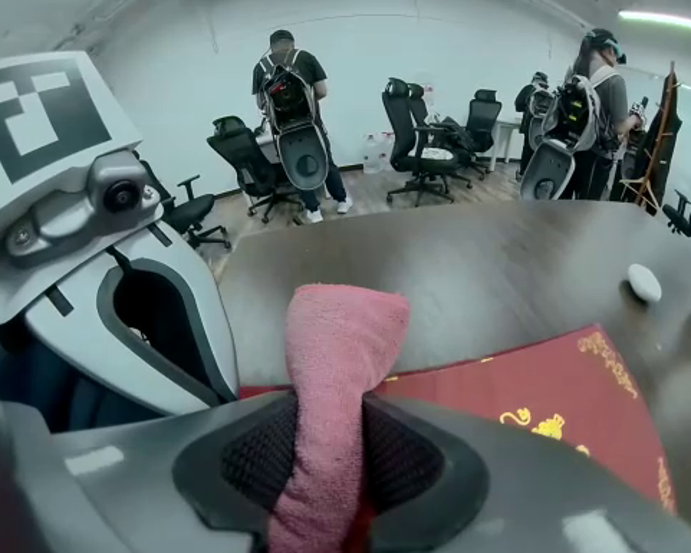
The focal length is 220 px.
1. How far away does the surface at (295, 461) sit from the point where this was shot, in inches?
About 3.3 in.
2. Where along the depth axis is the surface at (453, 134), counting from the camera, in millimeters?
About 1817 mm.
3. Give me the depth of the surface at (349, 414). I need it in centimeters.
About 9.0 cm.
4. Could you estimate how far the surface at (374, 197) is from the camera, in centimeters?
About 218.2 cm.
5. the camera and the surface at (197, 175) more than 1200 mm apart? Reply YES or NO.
YES.
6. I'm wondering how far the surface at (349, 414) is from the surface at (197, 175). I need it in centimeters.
About 241.3 cm.
